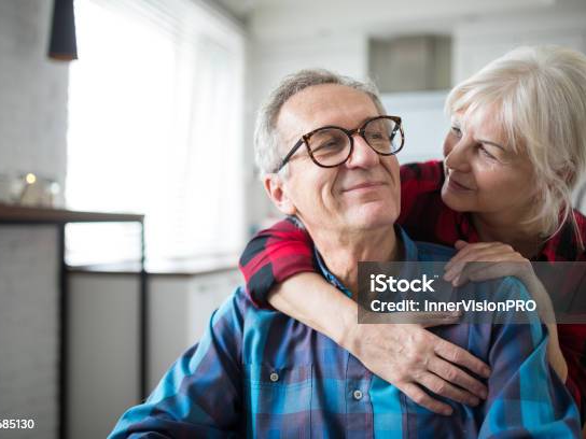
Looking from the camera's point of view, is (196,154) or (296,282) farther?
(196,154)

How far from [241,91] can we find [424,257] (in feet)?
10.9

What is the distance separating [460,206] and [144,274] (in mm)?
1552

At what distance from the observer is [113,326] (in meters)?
2.31

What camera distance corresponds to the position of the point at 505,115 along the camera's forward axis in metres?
0.86

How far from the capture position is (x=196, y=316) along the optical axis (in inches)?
98.0

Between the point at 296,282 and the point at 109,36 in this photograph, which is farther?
the point at 109,36

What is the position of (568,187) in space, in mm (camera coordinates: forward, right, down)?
(890, 450, -52)

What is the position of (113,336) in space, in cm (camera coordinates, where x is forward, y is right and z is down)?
(231, -75, 49)

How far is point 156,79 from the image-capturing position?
3.06 metres

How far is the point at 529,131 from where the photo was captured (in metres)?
0.83

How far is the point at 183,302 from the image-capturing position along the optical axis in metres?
2.40

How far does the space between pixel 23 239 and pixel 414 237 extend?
5.51ft

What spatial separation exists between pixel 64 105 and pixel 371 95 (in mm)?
1751

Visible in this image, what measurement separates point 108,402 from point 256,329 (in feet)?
5.17

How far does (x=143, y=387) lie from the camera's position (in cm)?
220

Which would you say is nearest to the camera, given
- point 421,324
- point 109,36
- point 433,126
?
point 421,324

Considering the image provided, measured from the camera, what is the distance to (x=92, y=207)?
8.41 ft

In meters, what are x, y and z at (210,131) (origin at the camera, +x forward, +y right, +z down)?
(3.75, -0.56, -0.60)

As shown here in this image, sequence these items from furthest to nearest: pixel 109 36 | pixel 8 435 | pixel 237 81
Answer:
pixel 237 81 → pixel 109 36 → pixel 8 435

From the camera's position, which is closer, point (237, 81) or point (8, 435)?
point (8, 435)

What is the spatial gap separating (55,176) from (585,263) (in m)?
2.07

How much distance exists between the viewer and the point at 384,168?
0.92 meters
